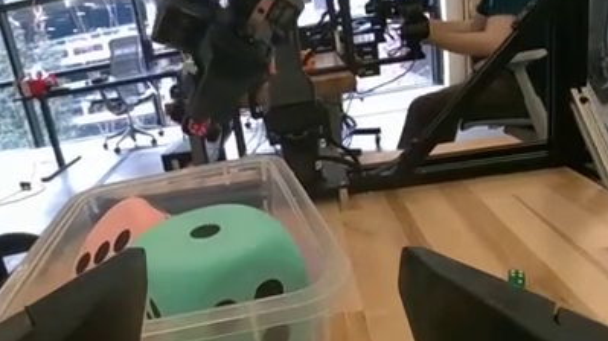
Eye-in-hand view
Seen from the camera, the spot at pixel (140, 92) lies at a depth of 4.21 metres.
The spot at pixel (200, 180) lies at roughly 0.43 metres from the camera.
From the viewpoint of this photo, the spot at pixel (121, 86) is 4.12 metres away.
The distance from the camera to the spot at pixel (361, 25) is 2.55 metres.
